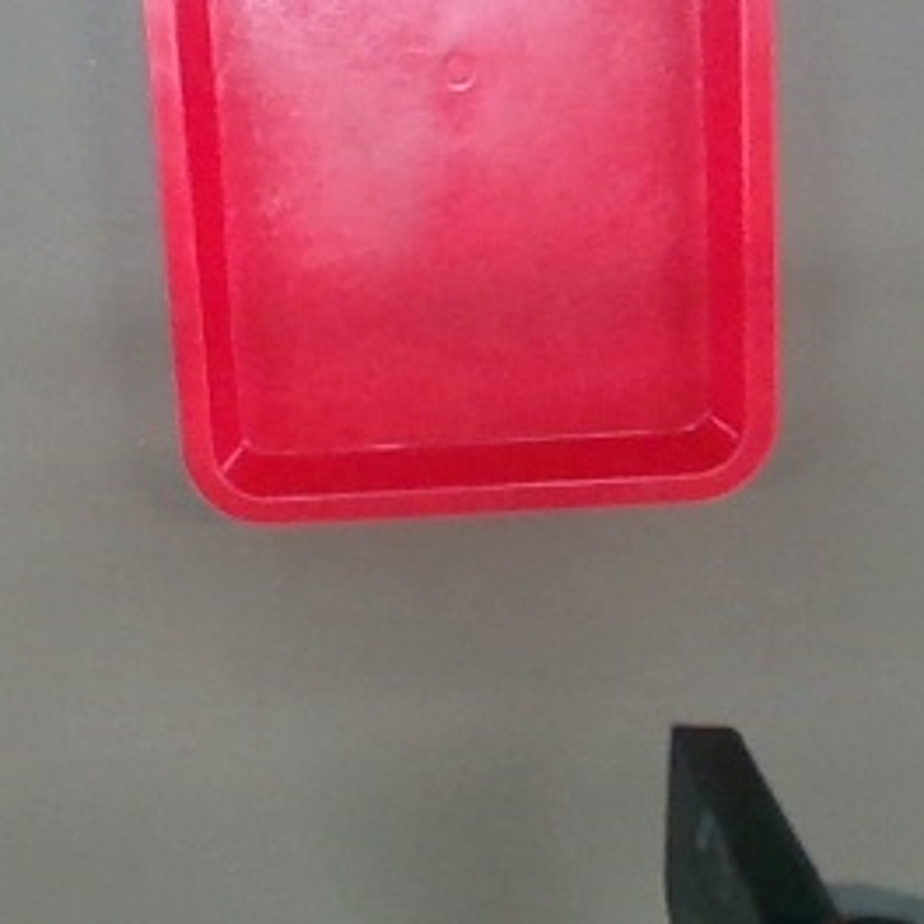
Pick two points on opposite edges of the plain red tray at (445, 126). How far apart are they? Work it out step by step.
Actual span ≈ 26.2 cm
Endpoints: (160, 145), (771, 105)
Span in the image = √((771 − 160)² + (145 − 105)²) = 612 px
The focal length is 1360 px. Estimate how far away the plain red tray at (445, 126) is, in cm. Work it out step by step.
Depth = focal length × actual span ÷ span in the image = 1360 × 26.2 ÷ 612 = 58.2 cm
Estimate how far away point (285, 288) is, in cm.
62.1
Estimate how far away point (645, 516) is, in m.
0.64
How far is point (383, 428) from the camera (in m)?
0.63
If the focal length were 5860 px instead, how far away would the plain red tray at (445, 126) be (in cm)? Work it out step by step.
Depth = focal length × actual span ÷ span in the image = 5860 × 26.2 ÷ 612 = 250.9 cm
